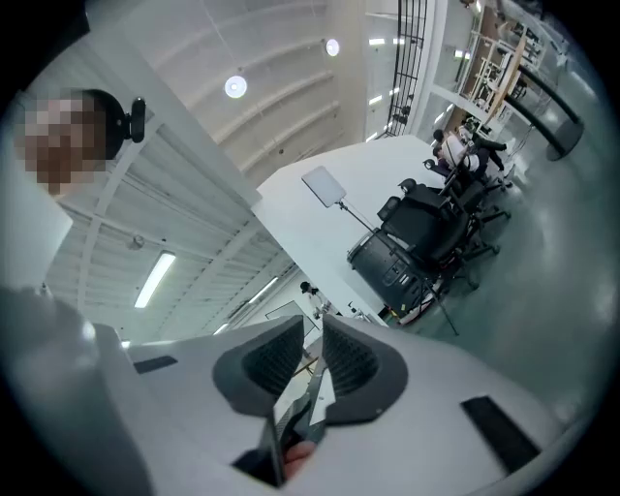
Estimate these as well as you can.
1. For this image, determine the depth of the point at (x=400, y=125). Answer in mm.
around 4804 millimetres
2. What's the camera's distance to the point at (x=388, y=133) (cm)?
around 555.3 centimetres
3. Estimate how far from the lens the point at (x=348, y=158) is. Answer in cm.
around 297.3 centimetres
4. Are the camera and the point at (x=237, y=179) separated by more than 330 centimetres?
no
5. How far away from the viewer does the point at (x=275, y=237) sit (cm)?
around 181.9 centimetres
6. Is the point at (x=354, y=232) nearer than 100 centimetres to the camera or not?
no
